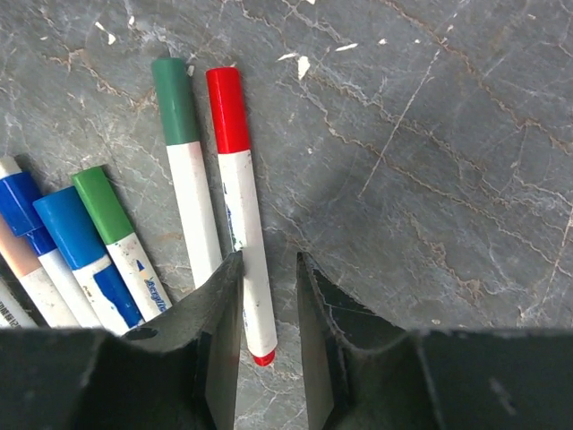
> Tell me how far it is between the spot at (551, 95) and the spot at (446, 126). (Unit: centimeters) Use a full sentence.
Measured point to point, the spot at (551, 95) and the spot at (446, 126) are 4.0 centimetres apart.
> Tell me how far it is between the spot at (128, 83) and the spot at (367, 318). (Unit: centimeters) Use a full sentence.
Measured point to point, the spot at (128, 83) and the spot at (367, 318) are 12.3 centimetres apart.
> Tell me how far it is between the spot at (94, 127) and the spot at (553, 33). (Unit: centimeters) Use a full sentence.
Measured point to point, the spot at (94, 127) and the spot at (553, 33) are 17.6 centimetres apart.
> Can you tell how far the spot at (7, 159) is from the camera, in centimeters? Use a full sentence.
The distance from the camera to the spot at (7, 159) is 14.6 centimetres.
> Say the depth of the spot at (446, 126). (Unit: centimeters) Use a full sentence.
From the viewpoint of this photo, the spot at (446, 126) is 15.1 centimetres away.
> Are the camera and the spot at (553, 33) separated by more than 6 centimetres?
Yes
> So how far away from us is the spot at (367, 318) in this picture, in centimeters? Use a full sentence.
The distance from the camera to the spot at (367, 318) is 8.5 centimetres.
